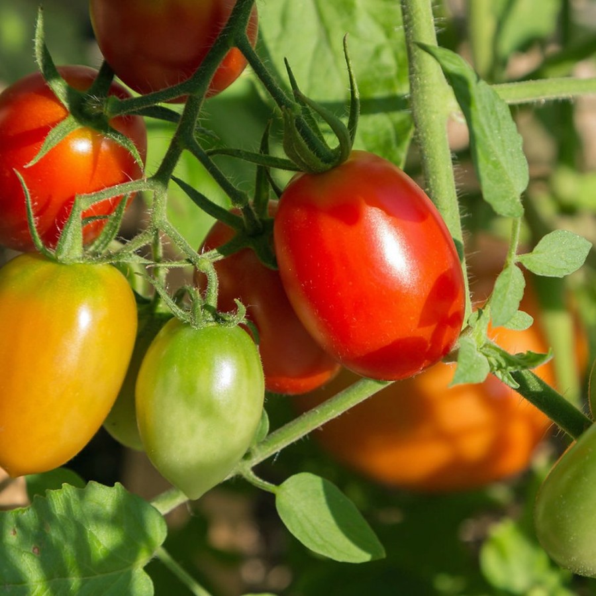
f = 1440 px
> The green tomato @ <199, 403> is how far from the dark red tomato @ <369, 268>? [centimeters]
5.2 cm
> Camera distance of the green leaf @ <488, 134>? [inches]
11.9 in
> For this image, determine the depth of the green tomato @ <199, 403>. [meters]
0.344 m
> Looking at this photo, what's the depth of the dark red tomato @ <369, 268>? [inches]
13.3 in
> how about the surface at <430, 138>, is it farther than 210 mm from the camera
yes
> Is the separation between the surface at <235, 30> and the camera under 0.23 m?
no
